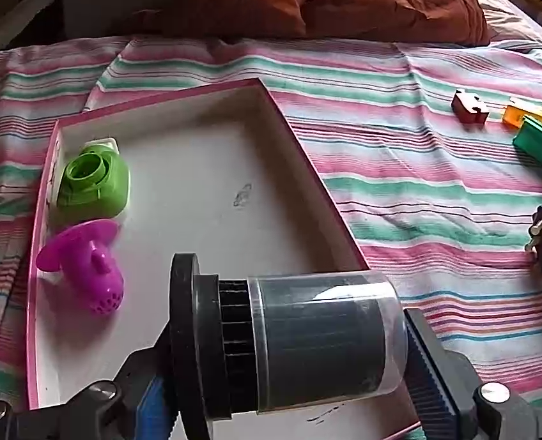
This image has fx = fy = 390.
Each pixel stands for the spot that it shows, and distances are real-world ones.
What is the direct line distance between pixel x=281, y=255 and pixel x=309, y=149? Tell me briefly. Roughly 0.111 m.
0.2 m: is pixel x=186, y=350 farther than that from the camera? no
what is distance between pixel x=514, y=301 and pixel x=326, y=78
Tell me briefly. It comes to 0.290 m.
